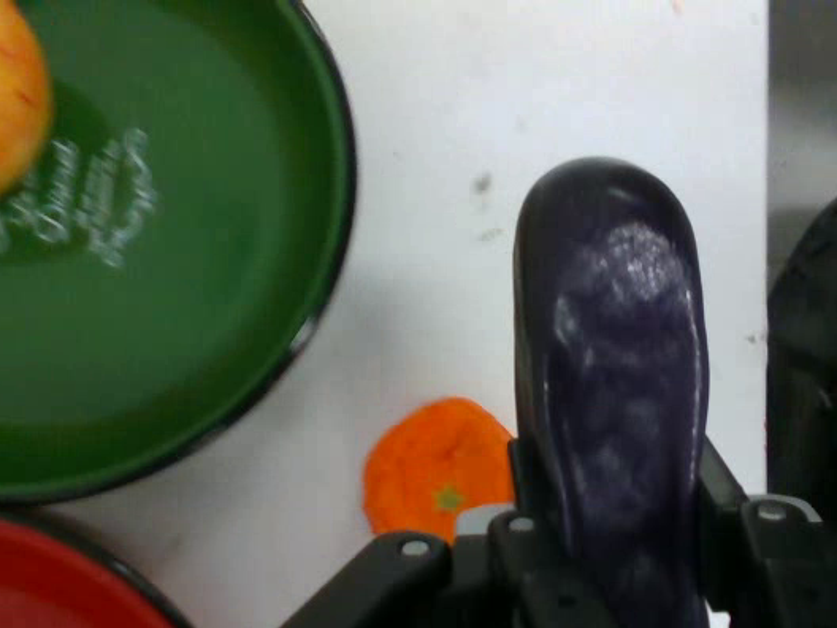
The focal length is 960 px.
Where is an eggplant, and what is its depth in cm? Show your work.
Location: (617, 427)
Edges: (517, 400), (707, 397)
Apparent size = sqrt((707 - 517)^2 + (400 - 397)^2) = 190 px
True size: about 3.5 cm
Depth = focal length * true size / apparent size = 960 * 3.5 / 190 = 17.7 cm
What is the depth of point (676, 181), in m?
0.36
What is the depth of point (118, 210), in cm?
35.4
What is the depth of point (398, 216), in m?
0.36
